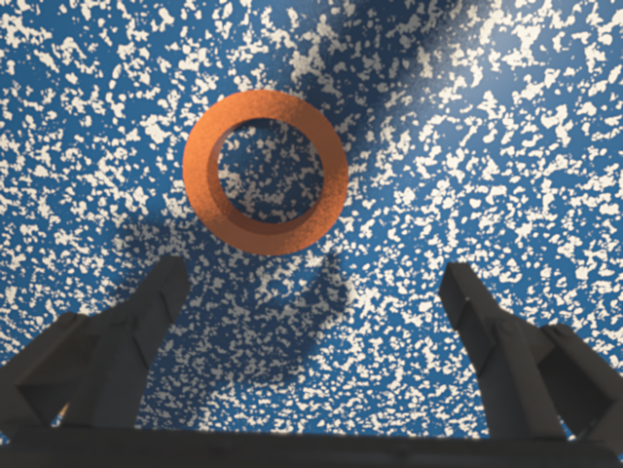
From the wrist camera view, how far is the roll of tape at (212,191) from the fingertips, in centimetres? Roughly is fine.
Around 12 cm, I'd say.
From the wrist camera view, how far is the point at (11,275) from the fingertips, in centimetres? Roughly is fine.
Around 29 cm, I'd say.
From the wrist camera view, how far is the point at (441,84) from the fingertips, in centimetres? Roughly is fine.
Around 16 cm, I'd say.
From the wrist camera view, how far is the point at (104,186) from the fingertips, in centimetres? Roughly is fine.
Around 20 cm, I'd say.
